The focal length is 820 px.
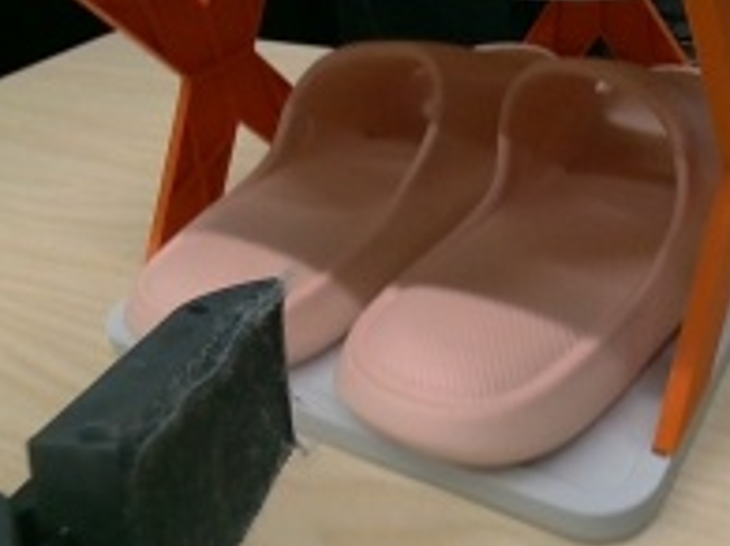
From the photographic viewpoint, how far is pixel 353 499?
0.270 m

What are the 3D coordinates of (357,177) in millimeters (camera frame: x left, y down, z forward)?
(2, -42, 367)

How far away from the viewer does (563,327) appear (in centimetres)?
25.5

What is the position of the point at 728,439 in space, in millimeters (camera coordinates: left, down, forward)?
(-121, 56, 255)

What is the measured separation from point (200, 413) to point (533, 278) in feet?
0.696

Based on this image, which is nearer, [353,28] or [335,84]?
[335,84]

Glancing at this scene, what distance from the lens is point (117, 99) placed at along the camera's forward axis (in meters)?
0.612

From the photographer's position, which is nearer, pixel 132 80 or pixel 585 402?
pixel 585 402

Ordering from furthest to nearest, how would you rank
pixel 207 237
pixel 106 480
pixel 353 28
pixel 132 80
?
pixel 353 28 → pixel 132 80 → pixel 207 237 → pixel 106 480

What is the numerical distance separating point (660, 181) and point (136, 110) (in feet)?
1.264

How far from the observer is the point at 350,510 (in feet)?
0.875

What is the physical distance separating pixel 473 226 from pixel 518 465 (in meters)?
0.097

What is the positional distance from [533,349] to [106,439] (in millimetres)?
195

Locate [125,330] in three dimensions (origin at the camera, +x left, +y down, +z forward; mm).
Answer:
(95, 24, 354)

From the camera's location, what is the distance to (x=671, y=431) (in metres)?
0.237

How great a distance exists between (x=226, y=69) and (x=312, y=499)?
20.2 cm

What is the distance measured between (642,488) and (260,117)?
0.256m

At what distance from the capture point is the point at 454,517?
25.5cm

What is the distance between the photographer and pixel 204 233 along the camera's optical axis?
13.57 inches

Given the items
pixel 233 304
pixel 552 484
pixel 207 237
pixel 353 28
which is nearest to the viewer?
pixel 233 304

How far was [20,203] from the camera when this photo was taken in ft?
1.629

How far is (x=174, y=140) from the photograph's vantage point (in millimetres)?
373

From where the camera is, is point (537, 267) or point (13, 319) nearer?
point (537, 267)
